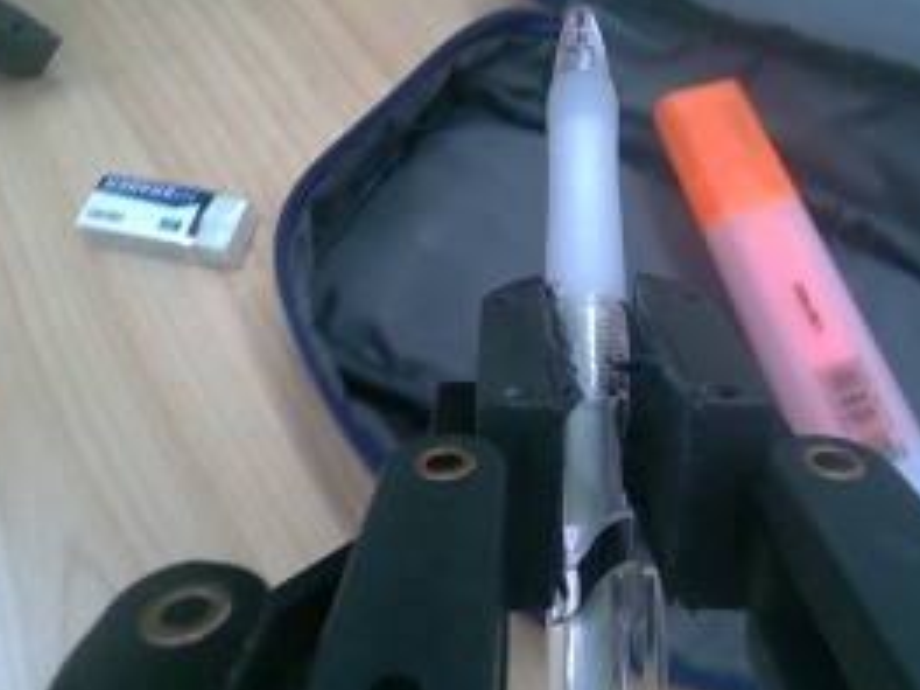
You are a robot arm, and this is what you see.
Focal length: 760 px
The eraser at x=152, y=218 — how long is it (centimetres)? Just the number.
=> 4.5
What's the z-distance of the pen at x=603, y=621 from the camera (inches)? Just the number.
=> 3.3
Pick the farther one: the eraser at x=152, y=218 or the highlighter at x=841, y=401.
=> eraser
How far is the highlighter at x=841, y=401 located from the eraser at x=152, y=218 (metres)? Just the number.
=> 0.176
